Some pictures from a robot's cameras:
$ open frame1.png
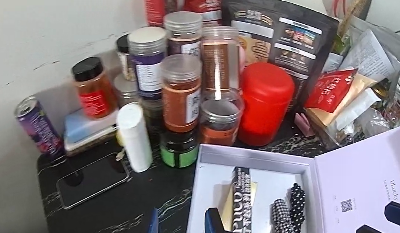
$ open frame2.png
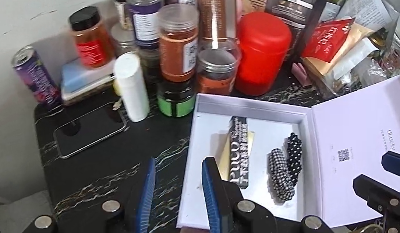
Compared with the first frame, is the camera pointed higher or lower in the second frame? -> Lower
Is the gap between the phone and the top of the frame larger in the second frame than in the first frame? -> No
